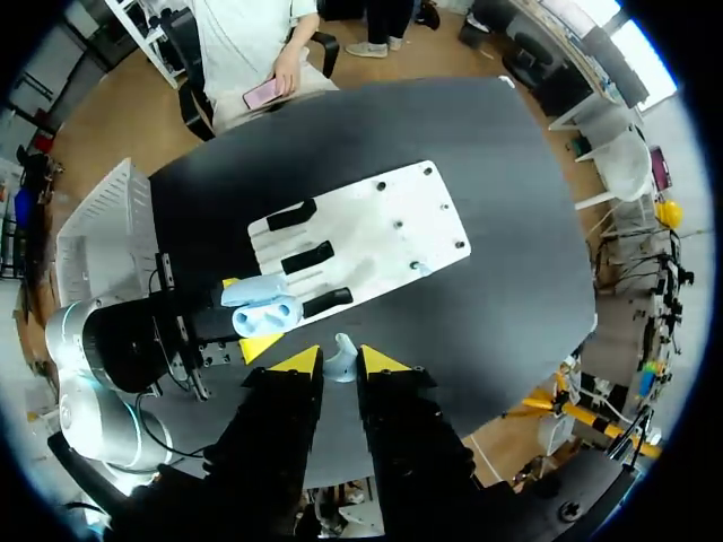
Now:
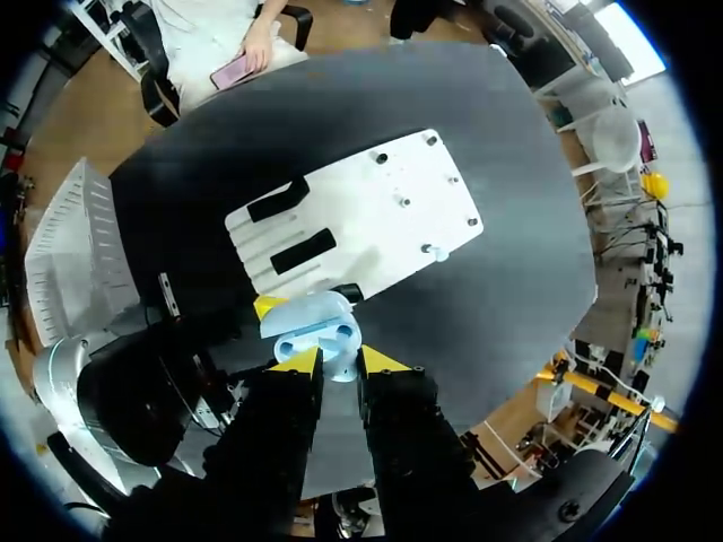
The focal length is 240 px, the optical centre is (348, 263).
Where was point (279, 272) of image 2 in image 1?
[287, 274]
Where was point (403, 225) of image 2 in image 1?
[396, 243]
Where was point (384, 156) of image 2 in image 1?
[383, 184]
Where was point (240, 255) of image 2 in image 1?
[257, 257]
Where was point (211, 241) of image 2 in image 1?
[233, 241]
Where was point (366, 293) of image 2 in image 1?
[358, 297]
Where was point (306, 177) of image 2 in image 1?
[315, 199]
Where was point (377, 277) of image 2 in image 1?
[371, 286]
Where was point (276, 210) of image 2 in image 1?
[289, 223]
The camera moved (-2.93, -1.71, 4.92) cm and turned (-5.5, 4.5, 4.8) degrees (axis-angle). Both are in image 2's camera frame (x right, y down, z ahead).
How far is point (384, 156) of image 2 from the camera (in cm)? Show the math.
Same point in image 1: (383, 184)
Lens distortion: too large to triangulate
Estimated depth ≈ 26.2 cm
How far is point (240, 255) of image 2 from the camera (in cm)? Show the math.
Same point in image 1: (257, 257)
Lens distortion: too large to triangulate
Estimated depth ≈ 25.2 cm
